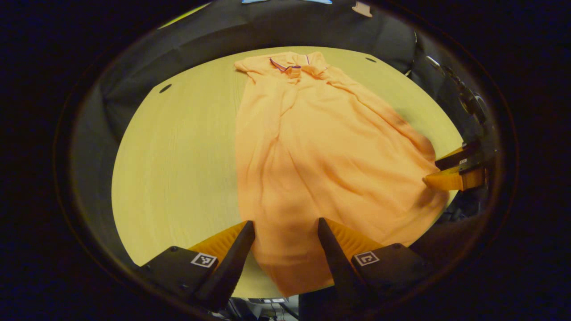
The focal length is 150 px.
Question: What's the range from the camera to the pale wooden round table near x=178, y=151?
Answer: Approx. 0.189 meters.

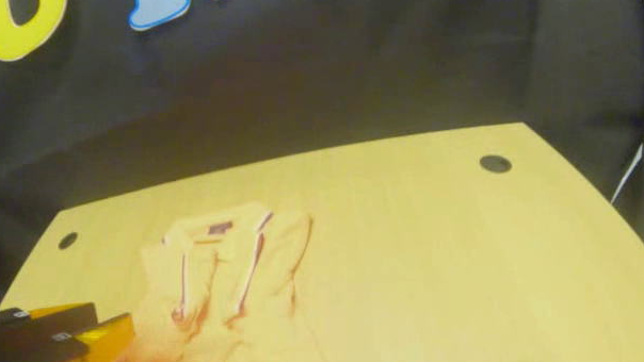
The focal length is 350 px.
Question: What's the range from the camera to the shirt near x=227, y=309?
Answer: Approx. 0.335 meters.

